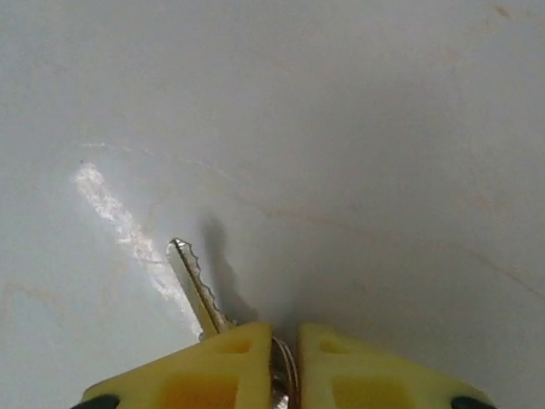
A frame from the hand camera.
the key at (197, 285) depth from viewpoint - 0.098 m
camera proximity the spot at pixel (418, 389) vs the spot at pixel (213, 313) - the spot at pixel (418, 389)
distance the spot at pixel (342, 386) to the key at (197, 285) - 0.037 m
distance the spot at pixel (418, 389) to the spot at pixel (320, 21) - 0.065 m
